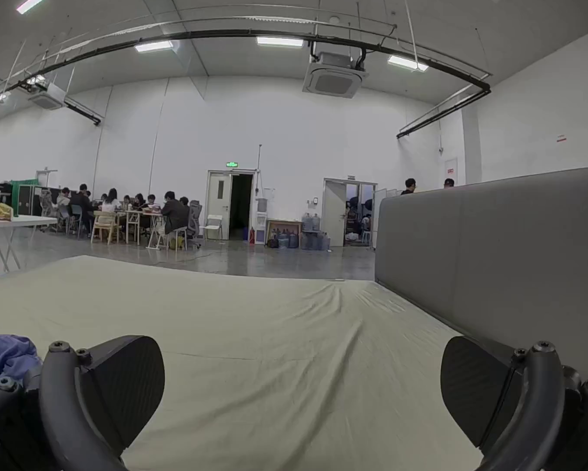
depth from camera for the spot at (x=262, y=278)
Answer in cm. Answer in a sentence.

Seen from the camera, the spot at (x=262, y=278) lies at a depth of 139.8 centimetres.

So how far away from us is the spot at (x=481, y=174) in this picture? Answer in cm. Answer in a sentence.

Relative to the camera, the spot at (x=481, y=174) sits at a depth of 631.8 centimetres.

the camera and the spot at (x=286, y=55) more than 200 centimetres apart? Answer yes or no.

yes

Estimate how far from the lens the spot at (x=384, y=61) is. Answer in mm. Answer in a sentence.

Seen from the camera, the spot at (x=384, y=61) lies at a depth of 5395 millimetres.

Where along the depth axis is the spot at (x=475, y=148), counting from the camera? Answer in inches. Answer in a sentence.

Along the camera's viewing axis, the spot at (x=475, y=148) is 246.2 inches out.

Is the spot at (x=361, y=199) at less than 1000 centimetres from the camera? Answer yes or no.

yes

